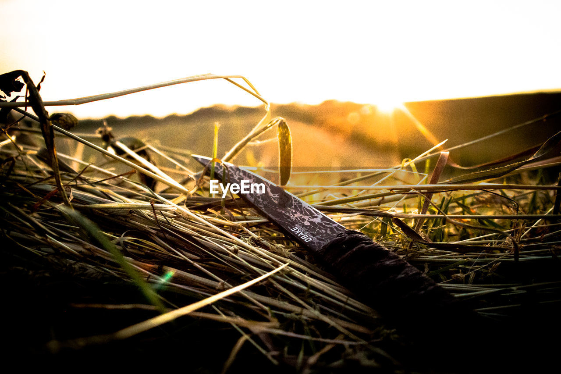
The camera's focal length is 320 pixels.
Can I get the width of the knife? Roughly 2.3 cm.
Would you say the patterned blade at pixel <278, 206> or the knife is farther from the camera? The patterned blade.
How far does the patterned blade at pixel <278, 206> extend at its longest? Roughly 9.0 cm.
